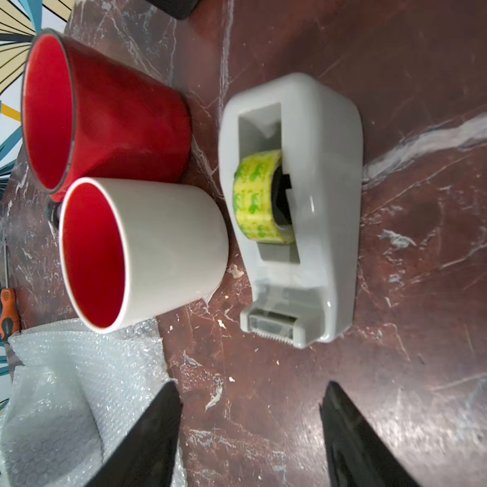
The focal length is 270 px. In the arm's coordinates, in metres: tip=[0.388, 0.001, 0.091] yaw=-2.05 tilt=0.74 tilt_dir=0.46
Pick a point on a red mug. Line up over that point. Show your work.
Red mug: at (105, 120)
Spot straight below the gripper: (332, 327)
Gap right in the image ≈ -0.107 m
Gap up in the image ≈ 0.111 m
Image right, in the arm's axes = (cos(yaw), sin(yaw)) = (cos(-2.05), sin(-2.05)) = (-0.461, -0.887)
Image up, in the arm's axes = (-sin(yaw), cos(yaw)) = (0.887, -0.461)
Move = gap right × image right + gap up × image up = -0.107 × (-0.461, -0.887) + 0.111 × (0.887, -0.461) = (0.148, 0.044) m
New position = tip + move = (0.388, 0.001) + (0.148, 0.044) = (0.536, 0.045) m
Distance to move = √(0.148² + 0.044²) = 0.154 m
Lined up to begin with (within 0.02 m)? 0.154 ≥ 0.02, so no
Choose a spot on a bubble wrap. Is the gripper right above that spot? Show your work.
Bubble wrap: at (89, 379)
Spot straight below the gripper: (332, 327)
Gap right in the image ≈ -0.305 m
Gap up in the image ≈ -0.126 m
Image right, in the arm's axes = (cos(yaw), sin(yaw)) = (cos(-2.05), sin(-2.05)) = (-0.461, -0.887)
Image up, in the arm's axes = (-sin(yaw), cos(yaw)) = (0.887, -0.461)
Move = gap right × image right + gap up × image up = -0.305 × (-0.461, -0.887) + (-0.126) × (0.887, -0.461) = (0.029, 0.329) m
New position = tip + move = (0.388, 0.001) + (0.029, 0.329) = (0.417, 0.330) m
Distance to move = √(0.029² + 0.329²) = 0.330 m
Lined up (within 0.02 m)? 0.330 ≥ 0.02, so no
